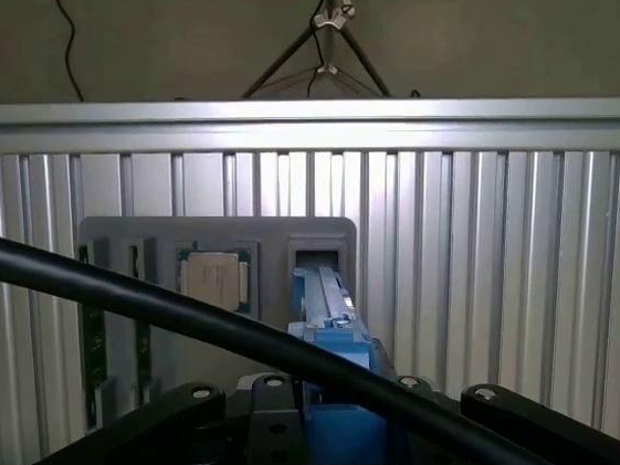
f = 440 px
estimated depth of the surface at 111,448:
0.079 m
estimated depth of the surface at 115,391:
0.329 m
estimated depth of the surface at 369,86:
1.055 m
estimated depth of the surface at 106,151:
0.324 m
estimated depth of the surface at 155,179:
0.324 m
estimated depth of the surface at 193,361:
0.329 m
